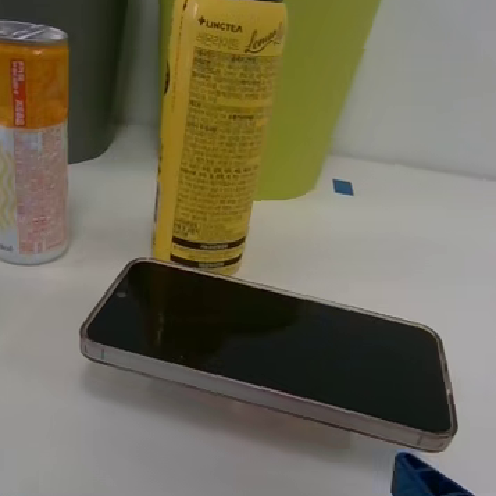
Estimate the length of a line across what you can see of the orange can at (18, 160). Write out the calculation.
Physical span ~ 13.8 cm
Endpoints: (18, 22), (18, 264)
Span in the image = 264 - 22 = 242 px
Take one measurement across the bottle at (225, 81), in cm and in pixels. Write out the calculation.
Physical span ~ 6.2 cm
Endpoints: (165, 73), (275, 88)
Span in the image = sqrt((275 - 165)**2 + (88 - 73)**2) = 111 px
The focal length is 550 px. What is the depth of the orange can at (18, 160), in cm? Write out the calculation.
Depth = focal length * physical span / span in the image = 550 * 13.8 / 242 = 31.4 cm
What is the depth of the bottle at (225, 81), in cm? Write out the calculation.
Depth = focal length * physical span / span in the image = 550 * 6.2 / 111 = 30.7 cm
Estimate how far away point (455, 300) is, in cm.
38.1
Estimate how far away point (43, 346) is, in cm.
28.6
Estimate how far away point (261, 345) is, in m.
0.247
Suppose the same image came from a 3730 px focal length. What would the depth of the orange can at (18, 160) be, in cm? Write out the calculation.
Depth = focal length * physical span / span in the image = 3730 * 13.8 / 242 = 212.7 cm
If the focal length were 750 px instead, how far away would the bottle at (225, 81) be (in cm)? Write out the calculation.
Depth = focal length * physical span / span in the image = 750 * 6.2 / 111 = 41.9 cm
